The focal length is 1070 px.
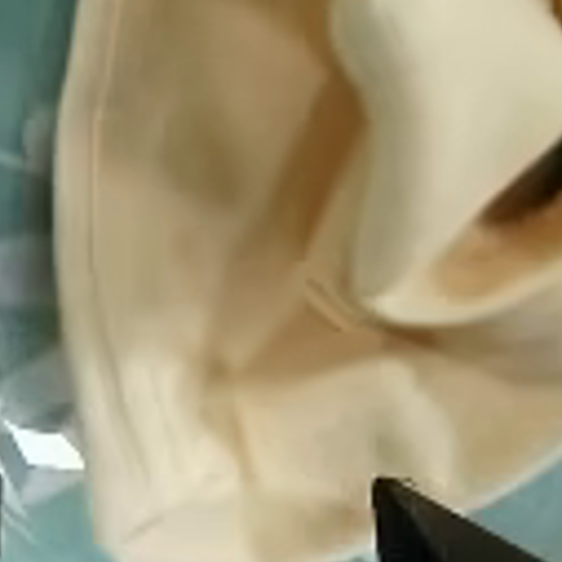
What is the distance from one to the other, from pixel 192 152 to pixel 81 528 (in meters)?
0.08

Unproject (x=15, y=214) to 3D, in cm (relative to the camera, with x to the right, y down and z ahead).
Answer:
(-3.9, -1.0, 15.3)

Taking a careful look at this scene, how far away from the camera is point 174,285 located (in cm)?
18.3

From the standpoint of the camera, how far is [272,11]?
0.535 feet

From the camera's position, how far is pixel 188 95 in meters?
0.16

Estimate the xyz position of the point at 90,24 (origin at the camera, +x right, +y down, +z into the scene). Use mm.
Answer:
(-26, -35, 145)

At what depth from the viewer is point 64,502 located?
0.641 feet

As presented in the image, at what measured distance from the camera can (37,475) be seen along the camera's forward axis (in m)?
0.19

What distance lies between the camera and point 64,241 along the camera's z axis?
161 millimetres

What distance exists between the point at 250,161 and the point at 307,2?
0.092 feet

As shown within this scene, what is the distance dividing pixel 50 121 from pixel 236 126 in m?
0.03

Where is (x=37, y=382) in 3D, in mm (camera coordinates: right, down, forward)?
(-40, 17, 174)

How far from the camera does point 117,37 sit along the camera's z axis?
149 millimetres

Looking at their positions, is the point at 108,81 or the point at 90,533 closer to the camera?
the point at 108,81

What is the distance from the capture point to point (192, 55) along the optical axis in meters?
0.16

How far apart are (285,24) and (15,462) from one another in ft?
0.28

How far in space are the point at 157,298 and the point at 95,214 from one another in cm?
2.4

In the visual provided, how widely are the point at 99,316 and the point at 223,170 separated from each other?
3.2 cm

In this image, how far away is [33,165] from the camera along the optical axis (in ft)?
0.50
